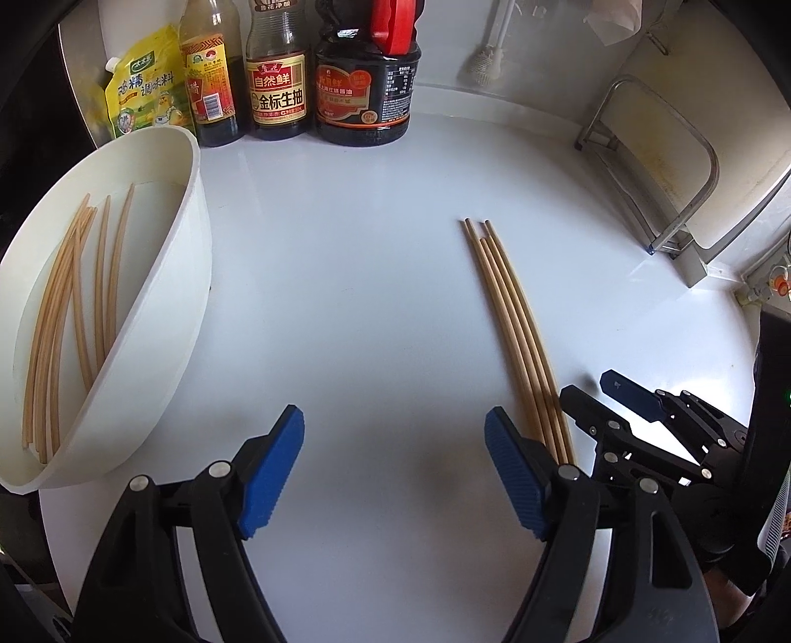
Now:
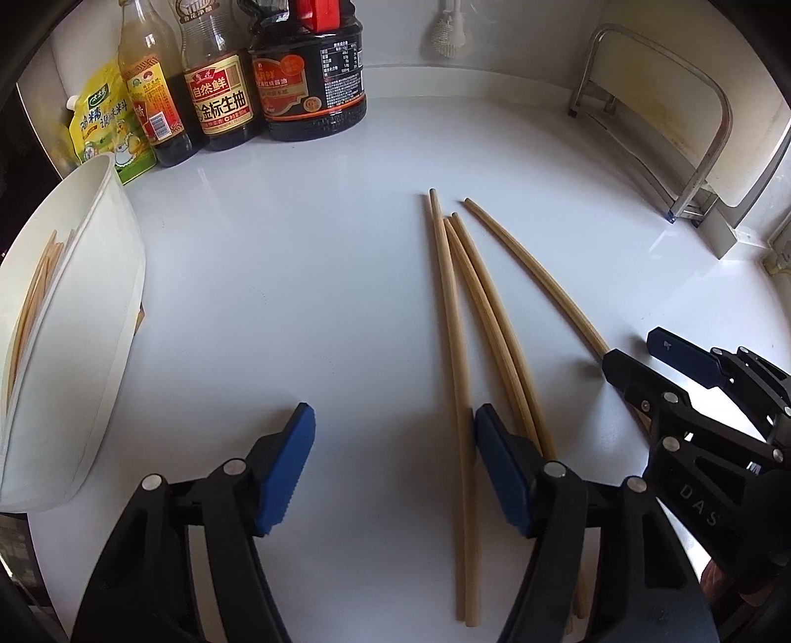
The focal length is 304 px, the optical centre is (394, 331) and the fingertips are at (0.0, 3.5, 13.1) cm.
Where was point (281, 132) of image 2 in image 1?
[333, 135]
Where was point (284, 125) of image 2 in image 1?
[339, 130]
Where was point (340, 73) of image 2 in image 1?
[398, 94]
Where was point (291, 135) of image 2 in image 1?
[342, 139]
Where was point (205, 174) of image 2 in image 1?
[246, 161]
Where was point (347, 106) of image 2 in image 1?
[397, 123]
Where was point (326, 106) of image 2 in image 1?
[380, 121]
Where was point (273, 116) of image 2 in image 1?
[329, 120]
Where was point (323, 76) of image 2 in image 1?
[384, 94]
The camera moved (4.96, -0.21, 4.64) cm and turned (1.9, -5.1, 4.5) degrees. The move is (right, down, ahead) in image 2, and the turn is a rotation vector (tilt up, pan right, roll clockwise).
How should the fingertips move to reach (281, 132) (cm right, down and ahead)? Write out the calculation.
Match in image 1: (333, 135)
Lens distortion: too large to triangulate
Depth by eye ≈ 21.4 cm
Right of the camera ≈ -10.1 cm
Down from the camera ≈ -17.7 cm
From the fingertips = (right, down, depth) - fingertips = (-10.1, -17.7, 21.4) - (0.0, 3.5, 13.1) = (-10.1, -21.2, 8.3) cm
Between the fingers? no
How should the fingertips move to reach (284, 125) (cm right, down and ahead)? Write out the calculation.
Match in image 1: (339, 130)
Lens distortion: too large to triangulate
Depth by eye ≈ 20.7 cm
Right of the camera ≈ -9.6 cm
Down from the camera ≈ -18.0 cm
From the fingertips = (right, down, depth) - fingertips = (-9.6, -18.0, 20.7) - (0.0, 3.5, 13.1) = (-9.6, -21.5, 7.6) cm
Between the fingers? no
